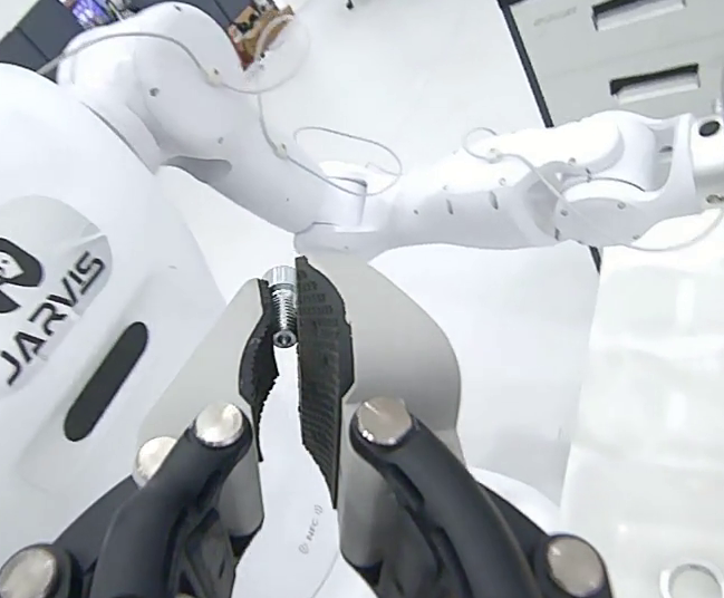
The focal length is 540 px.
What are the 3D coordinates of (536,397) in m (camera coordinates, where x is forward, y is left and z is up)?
(1.363, -0.420, -0.251)

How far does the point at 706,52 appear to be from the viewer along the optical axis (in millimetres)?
740

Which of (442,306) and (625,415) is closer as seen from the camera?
(625,415)

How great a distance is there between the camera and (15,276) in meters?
0.233

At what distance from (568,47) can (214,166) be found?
0.623 metres

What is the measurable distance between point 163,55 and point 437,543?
0.391 m

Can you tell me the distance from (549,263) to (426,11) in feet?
7.738

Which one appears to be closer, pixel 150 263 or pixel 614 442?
pixel 150 263

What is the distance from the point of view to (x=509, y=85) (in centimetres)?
226.3

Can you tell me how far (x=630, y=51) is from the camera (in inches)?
30.70

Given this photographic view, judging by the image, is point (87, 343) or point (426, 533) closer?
point (426, 533)

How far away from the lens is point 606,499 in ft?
1.651

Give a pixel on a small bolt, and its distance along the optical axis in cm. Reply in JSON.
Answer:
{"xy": [283, 297], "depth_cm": 12.7}

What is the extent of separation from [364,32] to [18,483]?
154.11 inches

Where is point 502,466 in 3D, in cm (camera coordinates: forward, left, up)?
(128.9, -31.9, -40.2)

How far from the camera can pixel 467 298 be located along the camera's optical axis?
1.731 metres

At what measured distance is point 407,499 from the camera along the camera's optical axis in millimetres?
80

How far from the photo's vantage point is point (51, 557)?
7.0 cm
